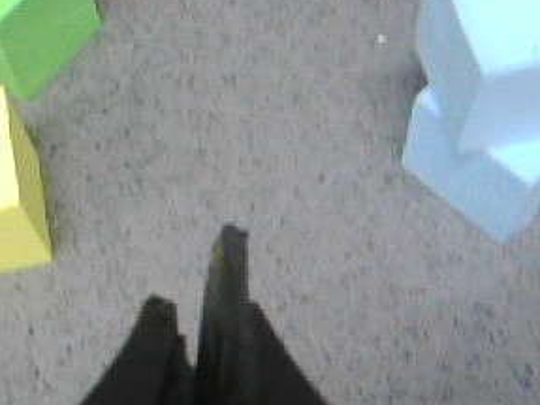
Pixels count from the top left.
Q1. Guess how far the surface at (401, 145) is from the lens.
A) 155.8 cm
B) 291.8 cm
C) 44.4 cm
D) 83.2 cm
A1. C) 44.4 cm

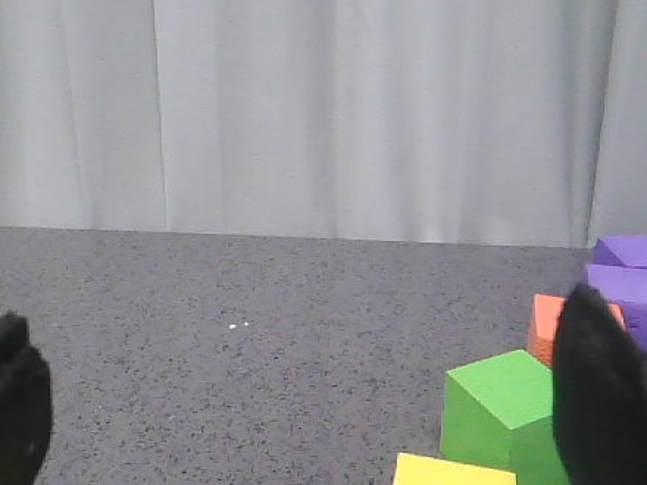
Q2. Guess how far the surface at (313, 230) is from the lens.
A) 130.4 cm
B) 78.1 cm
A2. B) 78.1 cm

